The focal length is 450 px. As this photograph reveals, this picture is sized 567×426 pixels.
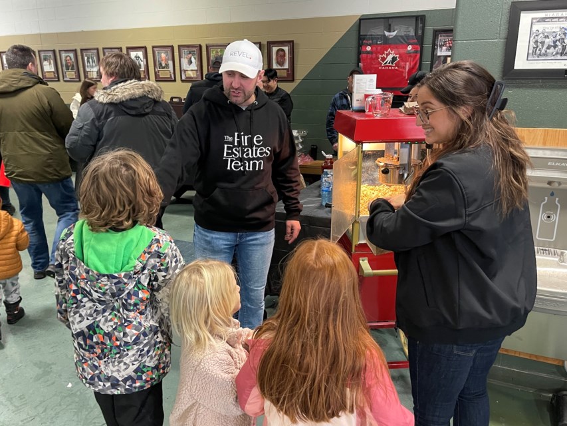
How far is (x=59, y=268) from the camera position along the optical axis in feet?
5.08

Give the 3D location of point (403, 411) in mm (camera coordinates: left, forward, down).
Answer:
(-322, 1235, 535)

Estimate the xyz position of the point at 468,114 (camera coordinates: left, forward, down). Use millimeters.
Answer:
(-523, 1303, -279)

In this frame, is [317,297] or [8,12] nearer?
[317,297]

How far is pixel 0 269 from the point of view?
278 cm

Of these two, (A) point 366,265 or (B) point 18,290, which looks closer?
(A) point 366,265

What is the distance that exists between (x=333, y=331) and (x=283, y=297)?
0.52 ft

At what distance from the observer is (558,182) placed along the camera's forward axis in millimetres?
2003

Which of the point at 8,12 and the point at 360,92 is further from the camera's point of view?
the point at 8,12

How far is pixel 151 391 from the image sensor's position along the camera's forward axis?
165cm

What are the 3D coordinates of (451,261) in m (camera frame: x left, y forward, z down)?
(-0.49, 1.34, 0.14)

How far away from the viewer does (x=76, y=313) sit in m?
1.49

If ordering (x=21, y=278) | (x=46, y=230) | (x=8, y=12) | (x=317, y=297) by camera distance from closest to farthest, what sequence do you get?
(x=317, y=297), (x=21, y=278), (x=46, y=230), (x=8, y=12)

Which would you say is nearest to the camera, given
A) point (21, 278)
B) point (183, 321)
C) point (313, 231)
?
point (183, 321)

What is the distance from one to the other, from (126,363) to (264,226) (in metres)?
0.95

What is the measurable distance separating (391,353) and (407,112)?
1.45 metres

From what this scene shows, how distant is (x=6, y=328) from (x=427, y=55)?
4959 mm

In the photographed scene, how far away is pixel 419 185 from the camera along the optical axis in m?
1.32

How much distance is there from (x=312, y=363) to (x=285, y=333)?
10 cm

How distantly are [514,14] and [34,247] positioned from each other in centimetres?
361

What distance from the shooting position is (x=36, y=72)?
11.4ft

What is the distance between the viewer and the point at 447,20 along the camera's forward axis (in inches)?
202

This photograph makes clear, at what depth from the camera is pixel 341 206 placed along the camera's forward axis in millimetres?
2331
